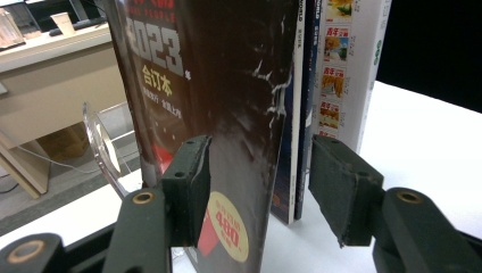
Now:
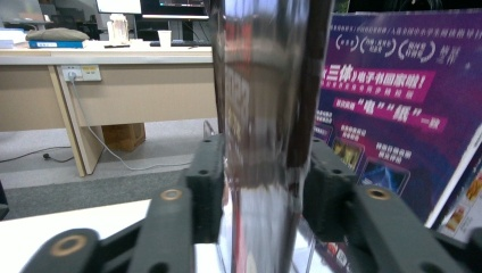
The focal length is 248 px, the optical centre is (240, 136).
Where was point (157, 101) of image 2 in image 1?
[85, 95]
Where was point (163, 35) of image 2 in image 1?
[59, 20]
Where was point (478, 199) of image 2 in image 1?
[344, 94]
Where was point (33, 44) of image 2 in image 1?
out of view
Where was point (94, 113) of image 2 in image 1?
[18, 129]
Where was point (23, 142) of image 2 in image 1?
out of view
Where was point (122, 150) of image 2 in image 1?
[71, 157]
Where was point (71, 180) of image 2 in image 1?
[25, 206]
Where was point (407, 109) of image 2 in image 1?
hidden
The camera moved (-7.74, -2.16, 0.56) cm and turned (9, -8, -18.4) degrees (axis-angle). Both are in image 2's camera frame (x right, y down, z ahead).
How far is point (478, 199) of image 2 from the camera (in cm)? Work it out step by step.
Same point in image 1: (344, 94)
Lens distortion: small
Without the rotation = (344, 94) rotated by (-9, 8, 18.4) degrees = (389, 174)
Shift in x = 389 − 478 = -89 px
Pixels from centre = 389 − 240 = 149 px
Depth = (focal length × move right − pixels from centre × move ahead) ÷ shift = (248 × (-7.74) − 149 × 0.56) ÷ (-89) = (-1919.52 − 83.44) ÷ (-89) = -2002.96 ÷ (-89) = 22.5 cm
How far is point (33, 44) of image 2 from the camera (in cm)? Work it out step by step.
Same point in image 1: out of view, so can't triangulate
Depth by eye ≈ 124.7 cm
